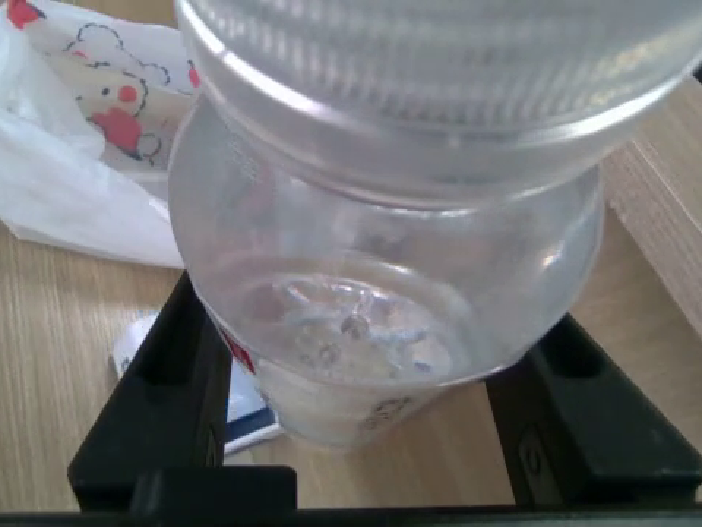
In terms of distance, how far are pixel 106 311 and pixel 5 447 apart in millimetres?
103

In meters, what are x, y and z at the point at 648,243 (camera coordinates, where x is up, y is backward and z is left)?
(0.009, -0.240, -0.140)

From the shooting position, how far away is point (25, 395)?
275 millimetres

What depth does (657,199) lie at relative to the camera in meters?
0.232

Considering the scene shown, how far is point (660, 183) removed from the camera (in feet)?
0.759

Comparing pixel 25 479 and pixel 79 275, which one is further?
pixel 79 275

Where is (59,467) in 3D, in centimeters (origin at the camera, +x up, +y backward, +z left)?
(-12.1, -26.8, 17.3)

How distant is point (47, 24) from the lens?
313 mm

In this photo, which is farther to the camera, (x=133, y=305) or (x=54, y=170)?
(x=133, y=305)

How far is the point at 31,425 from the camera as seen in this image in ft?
0.884

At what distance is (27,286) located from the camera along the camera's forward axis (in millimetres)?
306

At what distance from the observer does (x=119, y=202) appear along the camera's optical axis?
0.300m

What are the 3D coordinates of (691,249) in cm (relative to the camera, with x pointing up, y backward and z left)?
(0.6, -22.5, -14.9)

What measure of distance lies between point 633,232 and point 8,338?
36.4 centimetres

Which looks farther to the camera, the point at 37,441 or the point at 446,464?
the point at 446,464

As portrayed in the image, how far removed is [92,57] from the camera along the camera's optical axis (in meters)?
0.347

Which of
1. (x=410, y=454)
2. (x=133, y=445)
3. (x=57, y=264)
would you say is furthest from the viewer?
(x=410, y=454)

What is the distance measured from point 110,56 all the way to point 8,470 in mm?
293

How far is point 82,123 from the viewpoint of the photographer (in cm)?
35.3

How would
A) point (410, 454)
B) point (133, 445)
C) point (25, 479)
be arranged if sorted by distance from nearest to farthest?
1. point (133, 445)
2. point (25, 479)
3. point (410, 454)

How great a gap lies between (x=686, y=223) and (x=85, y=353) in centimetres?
34.5

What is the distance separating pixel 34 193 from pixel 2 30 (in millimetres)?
107

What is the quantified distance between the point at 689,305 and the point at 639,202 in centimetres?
5.1
